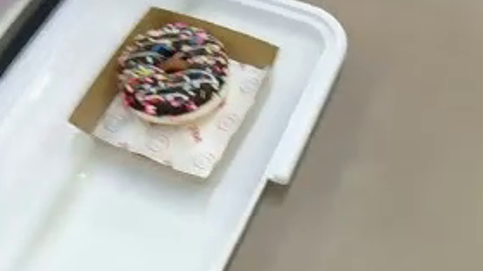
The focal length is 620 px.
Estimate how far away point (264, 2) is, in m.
0.561
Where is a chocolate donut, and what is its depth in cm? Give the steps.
Position in the image: (175, 66)
Edge pixels: (119, 72), (226, 72)
Apparent size = 226 − 119 = 107 px
Real size ≈ 8.9 cm
Depth = focal length × real size ÷ apparent size = 620 × 8.9 ÷ 107 = 51.6 cm
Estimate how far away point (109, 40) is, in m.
0.579
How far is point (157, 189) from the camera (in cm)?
49.5
